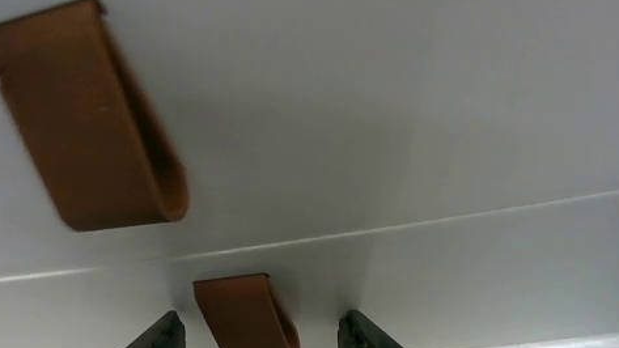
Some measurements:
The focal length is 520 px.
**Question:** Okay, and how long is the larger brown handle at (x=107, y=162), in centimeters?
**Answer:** About 4 cm.

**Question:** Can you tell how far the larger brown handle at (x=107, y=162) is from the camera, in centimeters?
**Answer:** About 9 cm.

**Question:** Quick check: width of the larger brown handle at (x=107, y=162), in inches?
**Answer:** About 1 in.

